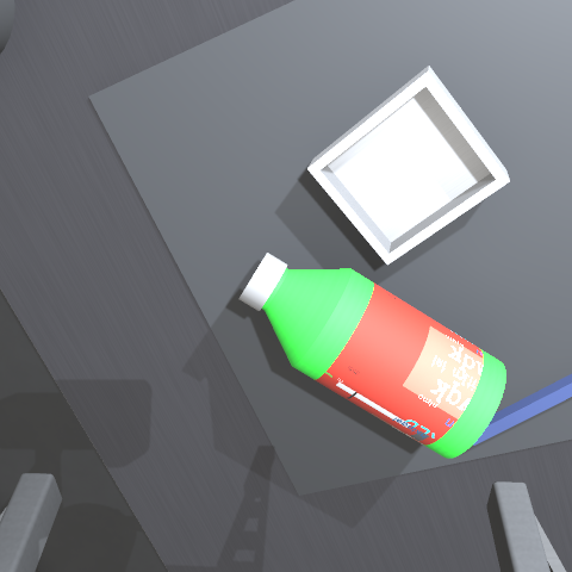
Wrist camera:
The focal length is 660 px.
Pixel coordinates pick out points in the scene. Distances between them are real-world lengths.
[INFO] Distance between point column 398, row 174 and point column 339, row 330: 89 millimeters
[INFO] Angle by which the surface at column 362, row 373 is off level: 3 degrees
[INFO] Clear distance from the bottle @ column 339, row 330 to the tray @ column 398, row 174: 13 millimeters
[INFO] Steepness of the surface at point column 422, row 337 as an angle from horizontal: 65 degrees
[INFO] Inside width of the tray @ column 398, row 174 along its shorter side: 58 millimeters
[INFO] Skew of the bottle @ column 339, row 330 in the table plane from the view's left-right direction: 29 degrees
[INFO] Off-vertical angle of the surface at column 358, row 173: 90 degrees
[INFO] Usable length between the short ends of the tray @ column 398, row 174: 67 millimeters
